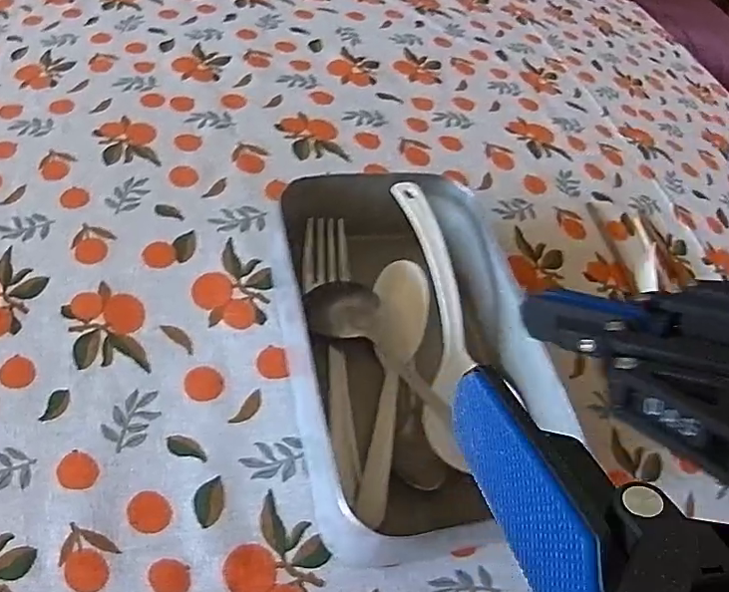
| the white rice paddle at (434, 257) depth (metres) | 0.329 |
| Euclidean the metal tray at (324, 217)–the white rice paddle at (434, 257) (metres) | 0.080 |
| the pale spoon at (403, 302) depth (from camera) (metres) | 0.347 |
